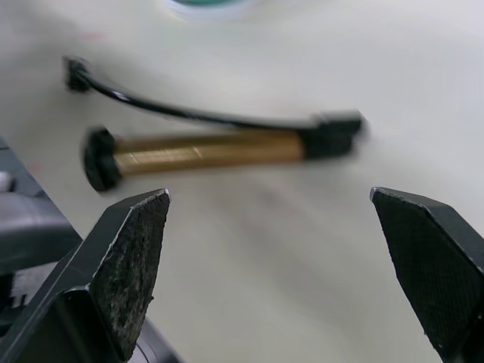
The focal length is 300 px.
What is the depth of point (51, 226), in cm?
43.9
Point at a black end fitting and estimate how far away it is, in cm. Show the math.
Location: (101, 170)
Edges: (94, 129), (106, 189)
Apparent span = √((106 − 94)² + (189 − 129)²) = 61 px
Actual span ≈ 4.5 cm
Distance = focal length × actual span ÷ apparent span = 300 × 4.5 ÷ 61 = 22.1 cm
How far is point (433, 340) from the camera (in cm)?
7.0
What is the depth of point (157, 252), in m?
0.089
